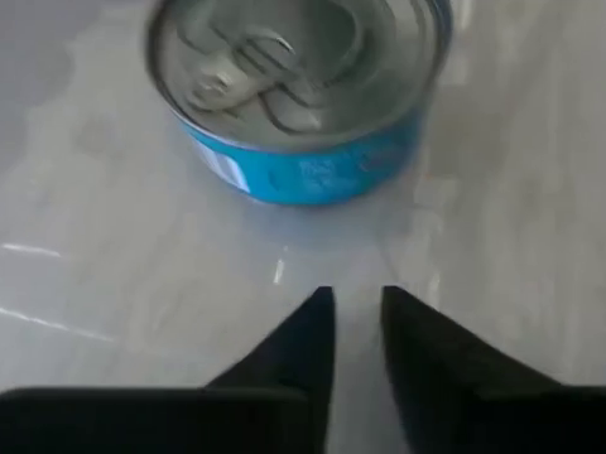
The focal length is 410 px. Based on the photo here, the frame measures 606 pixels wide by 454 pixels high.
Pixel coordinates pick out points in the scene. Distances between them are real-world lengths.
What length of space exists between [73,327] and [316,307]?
0.08m

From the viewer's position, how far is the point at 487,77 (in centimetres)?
14.3

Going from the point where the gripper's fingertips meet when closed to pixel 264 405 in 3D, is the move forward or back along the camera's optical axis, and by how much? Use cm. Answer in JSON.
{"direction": "back", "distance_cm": 7.4}

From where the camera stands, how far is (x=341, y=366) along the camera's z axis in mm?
107

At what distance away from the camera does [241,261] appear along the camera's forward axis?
0.12 m

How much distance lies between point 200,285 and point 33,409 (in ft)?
0.28

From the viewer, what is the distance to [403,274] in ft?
0.37

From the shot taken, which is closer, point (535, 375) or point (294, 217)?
point (535, 375)

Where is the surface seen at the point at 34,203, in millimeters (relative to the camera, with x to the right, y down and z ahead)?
(-91, -8, 142)

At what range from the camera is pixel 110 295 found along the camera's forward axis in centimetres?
12.4

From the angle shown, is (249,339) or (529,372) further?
(249,339)

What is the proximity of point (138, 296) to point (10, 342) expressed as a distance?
0.128ft

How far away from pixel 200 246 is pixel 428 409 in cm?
8.3

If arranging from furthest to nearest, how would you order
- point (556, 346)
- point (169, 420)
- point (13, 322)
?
point (13, 322) > point (556, 346) > point (169, 420)

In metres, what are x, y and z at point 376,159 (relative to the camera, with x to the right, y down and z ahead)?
(0.020, -0.018, 0.108)

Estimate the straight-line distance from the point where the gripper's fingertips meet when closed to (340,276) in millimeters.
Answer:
10

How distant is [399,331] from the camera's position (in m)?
0.08

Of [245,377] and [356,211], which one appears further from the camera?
[356,211]

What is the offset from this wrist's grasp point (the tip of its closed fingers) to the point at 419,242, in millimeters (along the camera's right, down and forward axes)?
(18, -16, 8)

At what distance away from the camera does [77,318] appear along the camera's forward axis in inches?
4.84

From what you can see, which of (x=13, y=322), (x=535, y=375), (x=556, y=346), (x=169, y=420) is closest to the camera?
(x=169, y=420)

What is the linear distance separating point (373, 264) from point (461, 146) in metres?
0.05

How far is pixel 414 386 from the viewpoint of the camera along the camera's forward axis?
75mm

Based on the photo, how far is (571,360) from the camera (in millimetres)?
100

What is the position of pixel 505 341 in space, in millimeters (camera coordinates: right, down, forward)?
(53, 30, 103)

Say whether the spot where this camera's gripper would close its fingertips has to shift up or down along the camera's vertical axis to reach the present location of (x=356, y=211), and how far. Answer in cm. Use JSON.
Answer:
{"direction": "up", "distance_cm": 2.5}

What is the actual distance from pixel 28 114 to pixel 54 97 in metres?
0.01
